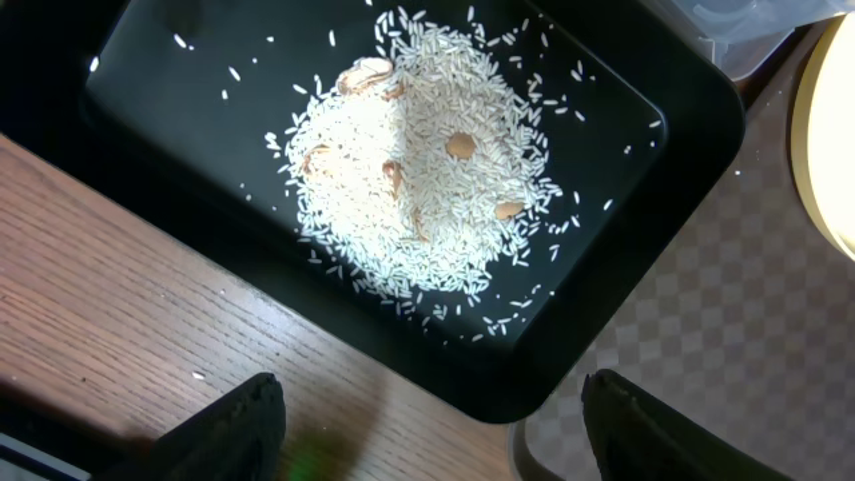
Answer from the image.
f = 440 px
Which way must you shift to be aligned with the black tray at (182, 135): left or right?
left
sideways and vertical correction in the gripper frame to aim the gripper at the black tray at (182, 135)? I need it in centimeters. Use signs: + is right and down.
(-11.9, -2.7)
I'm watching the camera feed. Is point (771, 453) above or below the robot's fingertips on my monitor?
below
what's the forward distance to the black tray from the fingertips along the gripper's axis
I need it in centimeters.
13.6
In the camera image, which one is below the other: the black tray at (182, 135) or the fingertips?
the fingertips
